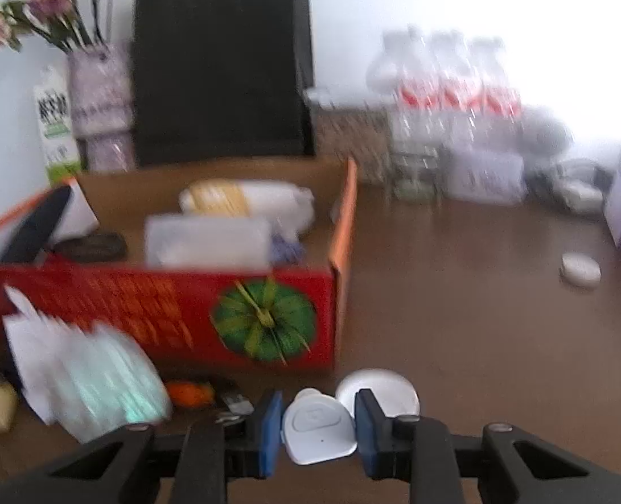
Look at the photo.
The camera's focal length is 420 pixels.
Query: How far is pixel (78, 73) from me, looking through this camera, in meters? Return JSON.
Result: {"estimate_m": 0.554}
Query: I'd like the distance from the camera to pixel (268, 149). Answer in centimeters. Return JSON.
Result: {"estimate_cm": 57.5}
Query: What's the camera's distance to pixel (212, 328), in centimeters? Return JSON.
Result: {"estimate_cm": 23.6}
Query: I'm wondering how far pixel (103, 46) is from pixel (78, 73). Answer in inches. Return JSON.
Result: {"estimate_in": 2.4}
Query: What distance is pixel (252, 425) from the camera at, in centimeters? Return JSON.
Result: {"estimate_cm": 9.8}
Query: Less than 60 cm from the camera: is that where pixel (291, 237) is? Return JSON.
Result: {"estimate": true}
